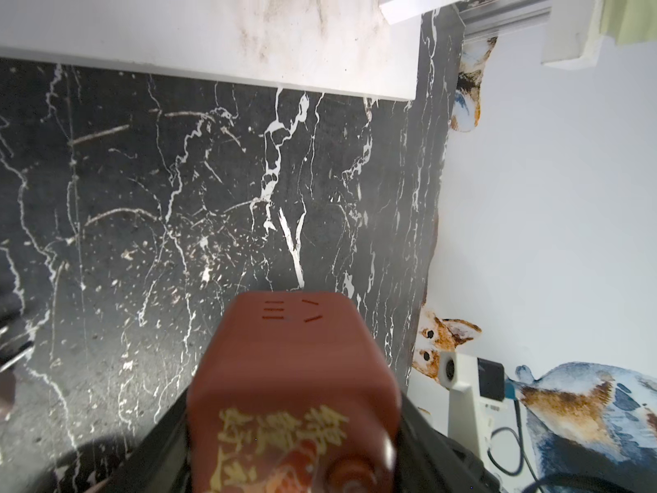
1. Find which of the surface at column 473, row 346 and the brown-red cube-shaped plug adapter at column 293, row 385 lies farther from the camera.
surface at column 473, row 346
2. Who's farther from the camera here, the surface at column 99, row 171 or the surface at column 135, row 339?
surface at column 135, row 339
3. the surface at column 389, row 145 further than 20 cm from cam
yes
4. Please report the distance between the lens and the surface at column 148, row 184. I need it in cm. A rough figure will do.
14
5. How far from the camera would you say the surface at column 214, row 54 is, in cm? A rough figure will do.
14
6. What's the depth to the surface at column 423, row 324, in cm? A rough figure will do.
61
